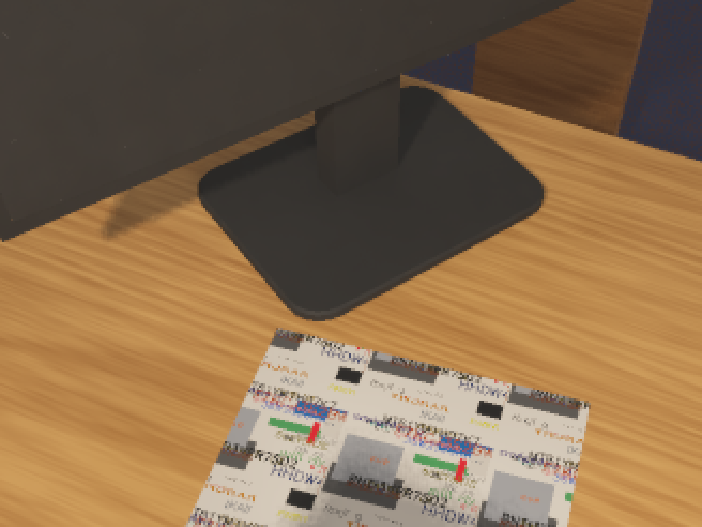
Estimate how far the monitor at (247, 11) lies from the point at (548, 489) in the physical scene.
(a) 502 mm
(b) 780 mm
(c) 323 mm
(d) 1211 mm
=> (c)
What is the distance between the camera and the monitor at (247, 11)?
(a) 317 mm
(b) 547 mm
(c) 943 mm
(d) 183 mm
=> (b)
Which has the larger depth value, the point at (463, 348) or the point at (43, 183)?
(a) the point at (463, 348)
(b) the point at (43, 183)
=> (a)
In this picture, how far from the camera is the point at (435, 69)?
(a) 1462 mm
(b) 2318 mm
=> (b)
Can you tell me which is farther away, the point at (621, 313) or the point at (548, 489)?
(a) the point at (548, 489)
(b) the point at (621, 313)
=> (b)
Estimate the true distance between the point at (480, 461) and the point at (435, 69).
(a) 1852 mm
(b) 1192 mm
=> (a)
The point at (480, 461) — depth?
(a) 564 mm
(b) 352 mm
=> (a)
